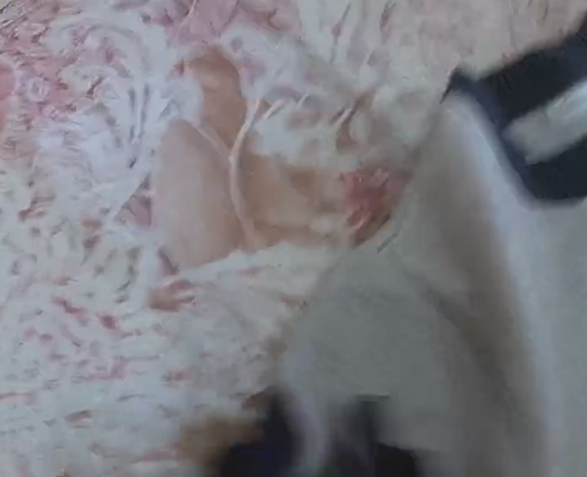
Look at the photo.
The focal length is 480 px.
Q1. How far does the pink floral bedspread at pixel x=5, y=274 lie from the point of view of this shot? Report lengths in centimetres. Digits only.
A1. 11.6

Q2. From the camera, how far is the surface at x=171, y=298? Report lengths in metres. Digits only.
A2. 0.122

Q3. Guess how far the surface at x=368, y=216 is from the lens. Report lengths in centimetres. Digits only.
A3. 14.1

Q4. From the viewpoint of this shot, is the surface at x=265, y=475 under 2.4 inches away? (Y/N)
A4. N

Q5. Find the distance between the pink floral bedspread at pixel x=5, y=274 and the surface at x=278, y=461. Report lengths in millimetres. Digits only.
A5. 90

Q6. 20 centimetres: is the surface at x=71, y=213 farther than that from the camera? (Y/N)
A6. N

